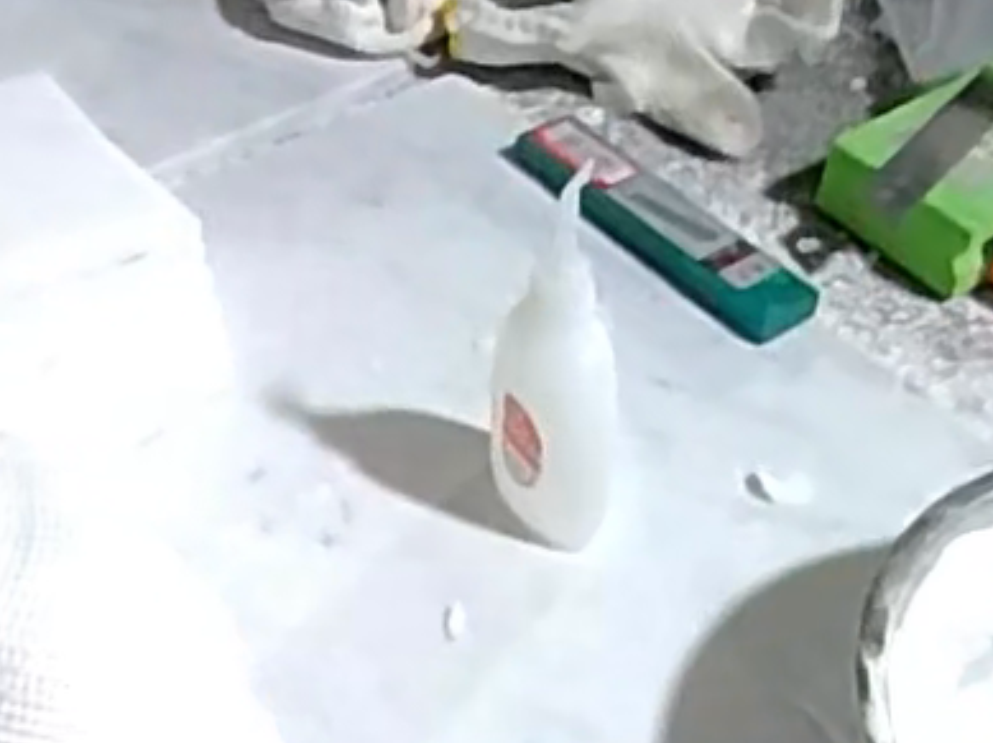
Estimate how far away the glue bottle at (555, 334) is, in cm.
39.4
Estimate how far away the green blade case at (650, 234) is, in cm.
50.2
